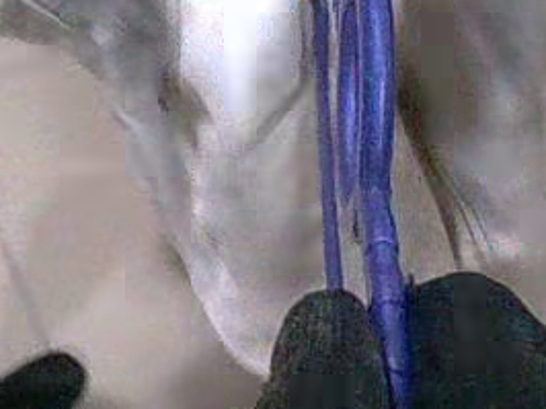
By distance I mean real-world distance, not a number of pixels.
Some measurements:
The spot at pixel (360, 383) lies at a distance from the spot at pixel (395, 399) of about 0.006 meters.
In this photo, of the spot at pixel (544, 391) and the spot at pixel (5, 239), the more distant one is the spot at pixel (5, 239).
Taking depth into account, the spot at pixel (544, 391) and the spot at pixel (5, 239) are 0.870 meters apart.
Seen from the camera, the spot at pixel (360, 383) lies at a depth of 0.071 meters.
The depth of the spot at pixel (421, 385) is 0.074 meters.
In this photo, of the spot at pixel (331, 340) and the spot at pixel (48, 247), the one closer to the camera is the spot at pixel (331, 340).
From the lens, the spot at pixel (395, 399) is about 0.076 meters away.
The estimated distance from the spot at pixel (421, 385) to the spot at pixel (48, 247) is 0.842 meters.
